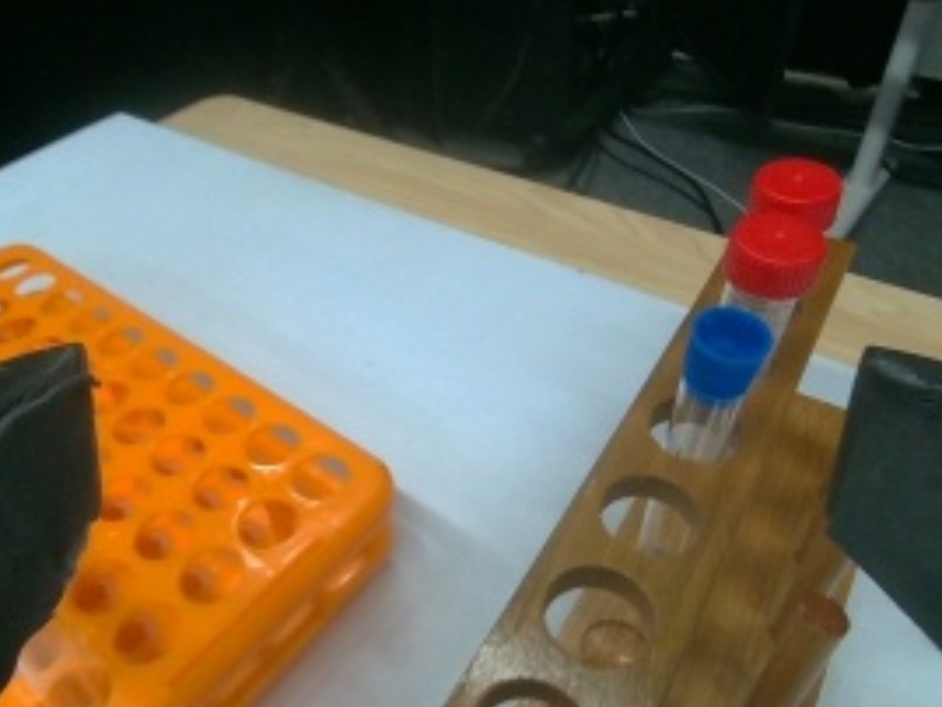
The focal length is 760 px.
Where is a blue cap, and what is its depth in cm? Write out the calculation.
Position in the image: (726, 351)
Opposite edges: (716, 401), (739, 310)
Size in pixels = sqrt((739 - 716)**2 + (401 - 310)**2) = 94 px
Physical size ~ 2.0 cm
Depth = focal length * physical size / size in pixels = 760 * 2.0 / 94 = 16.2 cm
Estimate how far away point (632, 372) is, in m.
0.33
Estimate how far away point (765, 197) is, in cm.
19.1
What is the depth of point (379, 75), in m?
1.58
